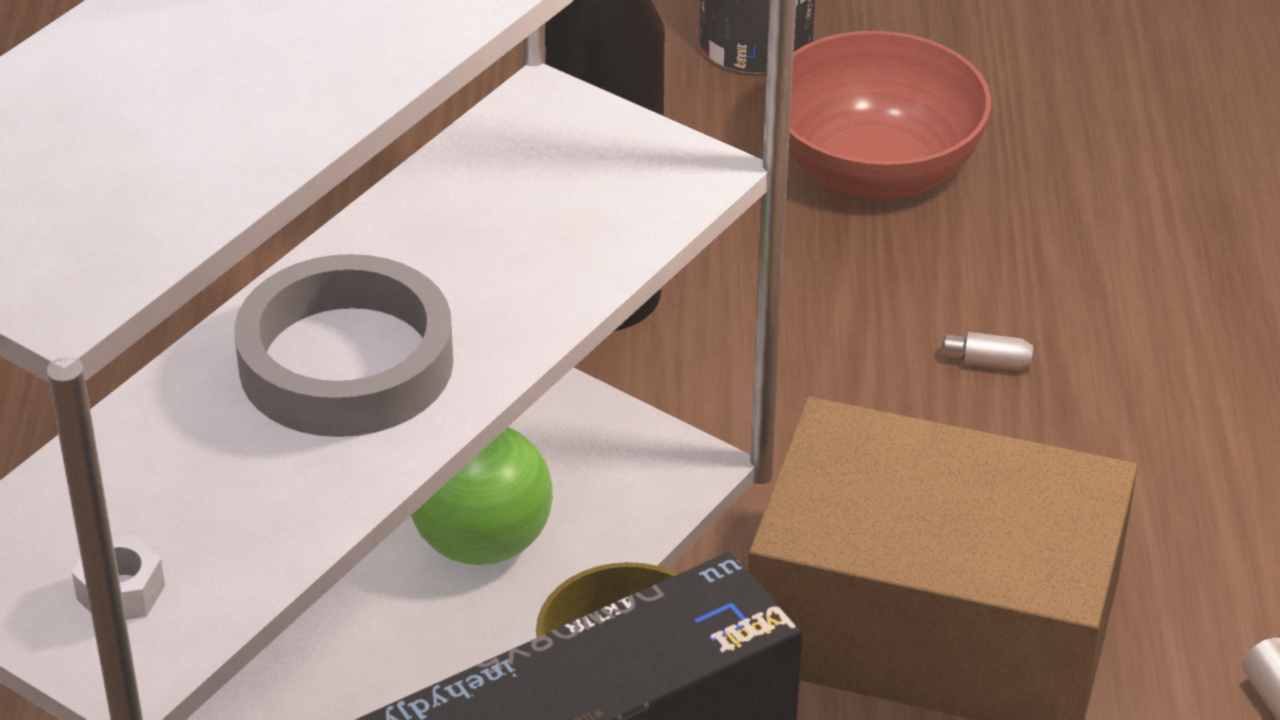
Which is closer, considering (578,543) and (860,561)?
(860,561)

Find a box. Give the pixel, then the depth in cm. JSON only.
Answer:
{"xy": [944, 562], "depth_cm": 139.4}

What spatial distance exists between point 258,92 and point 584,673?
0.261 metres

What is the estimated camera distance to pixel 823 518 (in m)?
1.416

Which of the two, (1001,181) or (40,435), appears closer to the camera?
(40,435)

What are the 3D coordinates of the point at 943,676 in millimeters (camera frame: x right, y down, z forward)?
(151, 157, 1416)

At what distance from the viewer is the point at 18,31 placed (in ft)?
6.118

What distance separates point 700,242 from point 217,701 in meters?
0.333

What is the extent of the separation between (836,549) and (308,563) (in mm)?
303

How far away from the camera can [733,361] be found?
5.347 ft

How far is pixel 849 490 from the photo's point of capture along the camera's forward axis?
1431 millimetres

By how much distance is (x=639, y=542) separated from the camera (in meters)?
1.506

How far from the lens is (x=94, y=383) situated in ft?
5.293

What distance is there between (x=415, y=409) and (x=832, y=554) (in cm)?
24.1

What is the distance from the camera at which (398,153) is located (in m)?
1.771

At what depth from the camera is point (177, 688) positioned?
1.160 meters

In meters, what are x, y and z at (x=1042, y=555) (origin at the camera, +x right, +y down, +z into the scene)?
(0.197, 0.096, 1.398)
